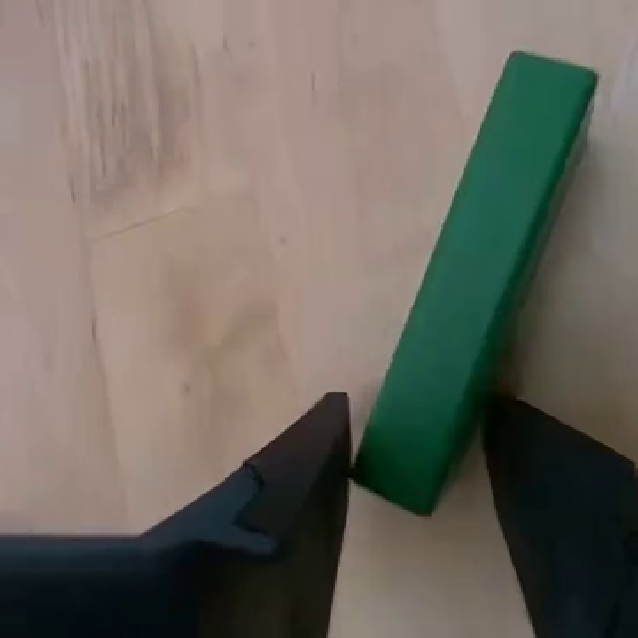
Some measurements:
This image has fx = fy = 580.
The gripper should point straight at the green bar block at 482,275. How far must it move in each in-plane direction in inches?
Right 0.3 in, up 1.3 in.
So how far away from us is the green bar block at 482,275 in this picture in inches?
3.4 in.
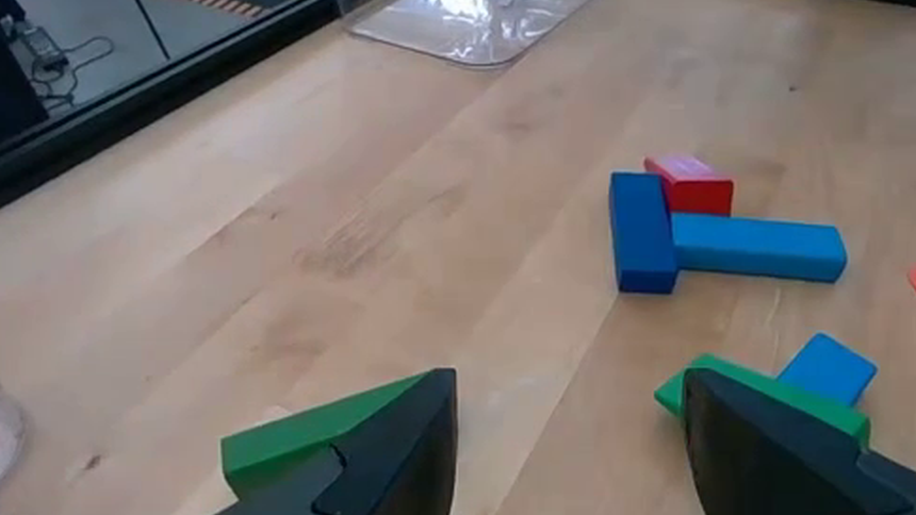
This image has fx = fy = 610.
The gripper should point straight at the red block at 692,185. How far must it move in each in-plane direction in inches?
Right 3.0 in, up 0.3 in.
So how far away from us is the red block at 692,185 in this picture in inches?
11.3 in.
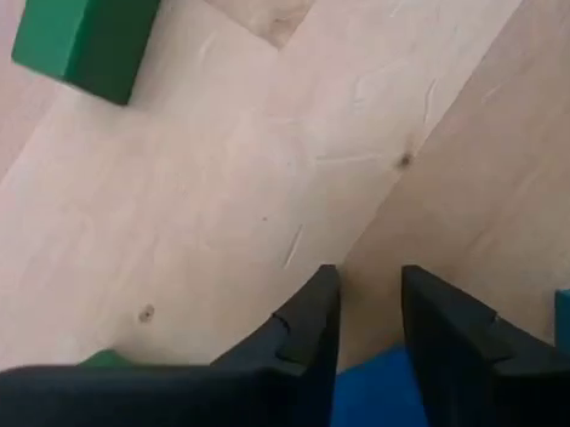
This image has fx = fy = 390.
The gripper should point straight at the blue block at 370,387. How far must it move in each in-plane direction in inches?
Right 0.0 in, down 1.0 in.
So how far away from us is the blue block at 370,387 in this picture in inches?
4.2 in.
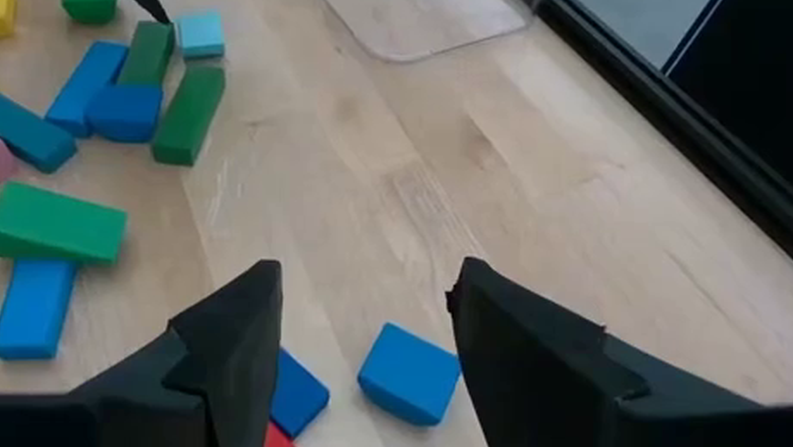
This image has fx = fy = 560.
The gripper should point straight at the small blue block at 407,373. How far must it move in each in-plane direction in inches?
Right 1.0 in, down 4.0 in.
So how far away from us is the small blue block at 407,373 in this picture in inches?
9.3 in.
